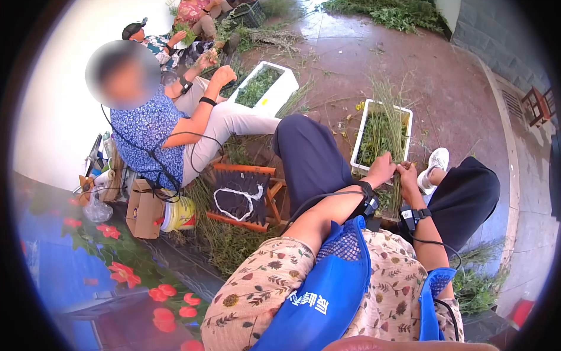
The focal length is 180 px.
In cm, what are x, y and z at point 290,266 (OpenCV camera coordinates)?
(1.2, 12.2, 22.0)

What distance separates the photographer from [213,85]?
0.63m

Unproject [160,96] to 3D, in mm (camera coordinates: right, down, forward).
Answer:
(-526, -343, 608)

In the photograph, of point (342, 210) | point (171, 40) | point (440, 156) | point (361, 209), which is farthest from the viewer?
point (171, 40)

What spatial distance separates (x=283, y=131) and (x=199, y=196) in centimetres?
80.7

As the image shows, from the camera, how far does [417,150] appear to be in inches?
28.18

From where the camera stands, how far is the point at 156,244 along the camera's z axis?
84.3 centimetres

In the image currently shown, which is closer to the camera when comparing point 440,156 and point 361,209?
point 361,209

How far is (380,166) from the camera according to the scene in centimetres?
47.4

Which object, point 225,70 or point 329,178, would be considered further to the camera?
point 225,70

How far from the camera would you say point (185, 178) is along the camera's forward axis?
739mm

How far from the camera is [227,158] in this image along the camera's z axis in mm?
1090

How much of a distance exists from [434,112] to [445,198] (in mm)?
636

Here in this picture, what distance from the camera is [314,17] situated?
3.687 feet

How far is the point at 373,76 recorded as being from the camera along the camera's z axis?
2.468 ft

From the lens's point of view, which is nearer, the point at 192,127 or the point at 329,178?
the point at 329,178

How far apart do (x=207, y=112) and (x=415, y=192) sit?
758 millimetres

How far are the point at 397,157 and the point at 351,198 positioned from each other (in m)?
0.27

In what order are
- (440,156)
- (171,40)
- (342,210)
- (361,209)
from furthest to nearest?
(171,40)
(440,156)
(361,209)
(342,210)

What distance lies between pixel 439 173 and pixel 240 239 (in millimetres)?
1017

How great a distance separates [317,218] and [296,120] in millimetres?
241

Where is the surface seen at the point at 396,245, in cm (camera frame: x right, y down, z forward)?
(23.6, 14.5, 29.3)

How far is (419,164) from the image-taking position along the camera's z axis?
0.70 meters
